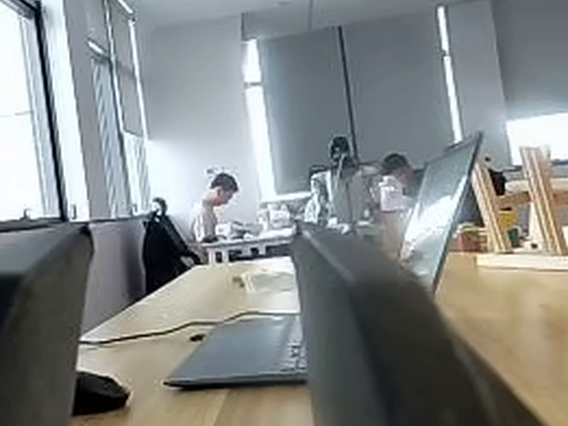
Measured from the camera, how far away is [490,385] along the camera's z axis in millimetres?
67

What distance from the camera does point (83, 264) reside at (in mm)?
91

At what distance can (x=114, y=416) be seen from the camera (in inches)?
23.02

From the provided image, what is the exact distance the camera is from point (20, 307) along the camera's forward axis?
6.7 cm

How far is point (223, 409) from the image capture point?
556 millimetres

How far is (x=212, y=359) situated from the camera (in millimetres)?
691

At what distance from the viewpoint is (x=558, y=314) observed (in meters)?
0.782
